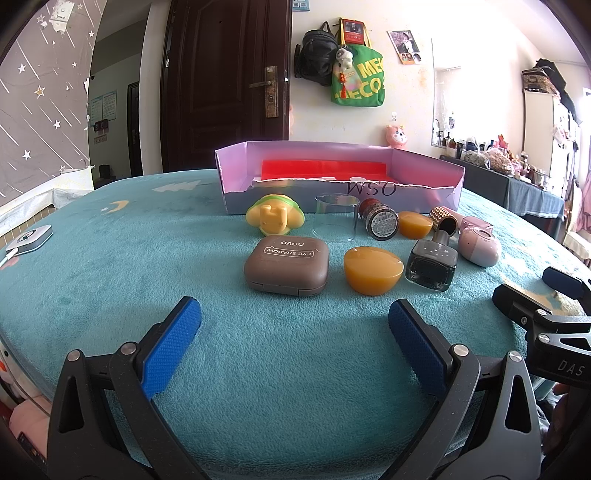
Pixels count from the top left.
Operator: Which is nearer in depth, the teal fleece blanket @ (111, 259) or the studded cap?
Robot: the teal fleece blanket
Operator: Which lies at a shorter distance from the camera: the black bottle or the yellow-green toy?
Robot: the black bottle
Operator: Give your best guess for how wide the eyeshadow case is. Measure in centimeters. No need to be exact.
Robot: 5 cm
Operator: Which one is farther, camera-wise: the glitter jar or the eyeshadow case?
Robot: the glitter jar
